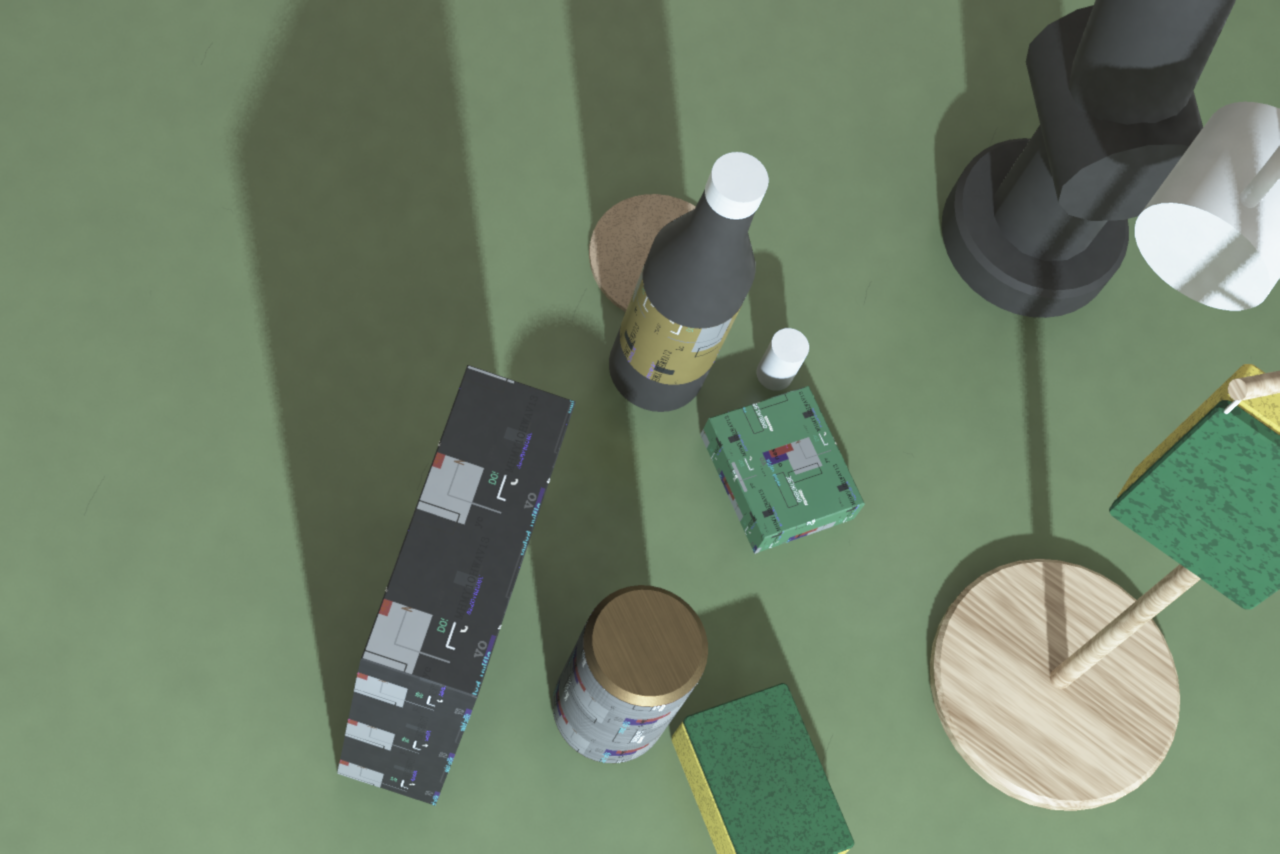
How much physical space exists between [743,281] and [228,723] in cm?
37.3

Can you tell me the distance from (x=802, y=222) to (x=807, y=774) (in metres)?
0.38

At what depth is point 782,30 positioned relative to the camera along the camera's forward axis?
4.676ft

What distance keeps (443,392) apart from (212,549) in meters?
0.17

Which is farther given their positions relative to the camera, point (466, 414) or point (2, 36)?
point (2, 36)

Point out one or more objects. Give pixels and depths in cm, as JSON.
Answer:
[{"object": "sponge", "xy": [1215, 495], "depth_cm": 80.7}, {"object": "cylinder", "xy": [782, 359], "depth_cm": 127.8}]

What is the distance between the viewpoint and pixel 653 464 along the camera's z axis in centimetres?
128.0

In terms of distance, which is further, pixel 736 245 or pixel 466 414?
pixel 736 245

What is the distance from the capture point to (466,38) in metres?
1.38

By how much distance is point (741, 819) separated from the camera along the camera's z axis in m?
1.16

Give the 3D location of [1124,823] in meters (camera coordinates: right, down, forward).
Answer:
(0.283, 0.231, 1.242)

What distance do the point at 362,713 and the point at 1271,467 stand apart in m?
0.48

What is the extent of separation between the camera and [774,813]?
1.16 metres

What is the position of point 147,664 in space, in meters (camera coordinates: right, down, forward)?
(-0.272, 0.131, 1.176)

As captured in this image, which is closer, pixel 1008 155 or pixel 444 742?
pixel 444 742

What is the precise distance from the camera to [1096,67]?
1.18m

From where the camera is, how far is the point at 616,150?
1.36 meters

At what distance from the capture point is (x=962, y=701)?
1239 millimetres
